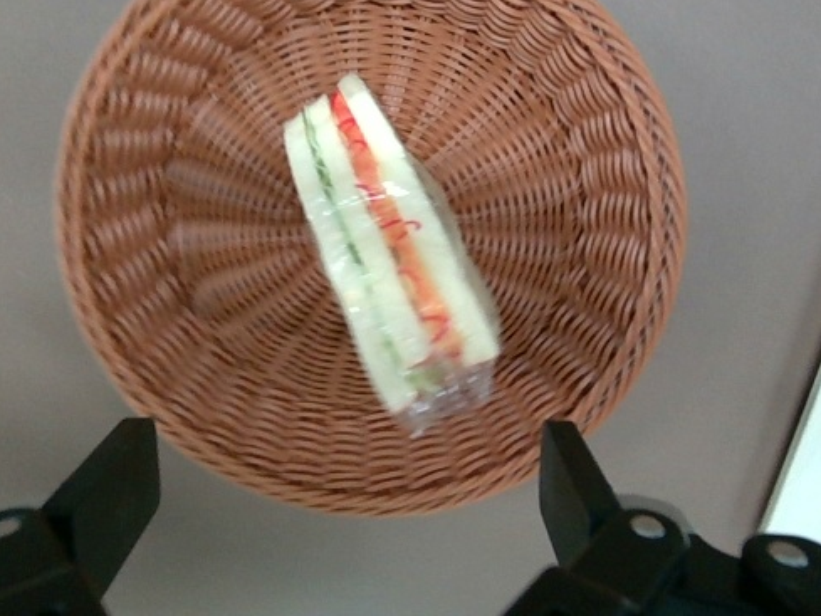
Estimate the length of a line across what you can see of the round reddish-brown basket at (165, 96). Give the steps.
Actual size: about 28.9 cm
Opposite edges: (115, 379), (626, 39)
Size in the image = sqrt((626 - 115)^2 + (379 - 39)^2) = 614 px
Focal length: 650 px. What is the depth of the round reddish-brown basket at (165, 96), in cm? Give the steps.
Distance from the camera = focal length * actual size / size in the image = 650 * 28.9 / 614 = 30.6 cm
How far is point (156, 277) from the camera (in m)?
0.34
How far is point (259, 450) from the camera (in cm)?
34.2
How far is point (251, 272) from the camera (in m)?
0.35
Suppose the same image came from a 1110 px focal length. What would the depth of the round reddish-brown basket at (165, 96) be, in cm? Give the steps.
Distance from the camera = focal length * actual size / size in the image = 1110 * 28.9 / 614 = 52.2 cm
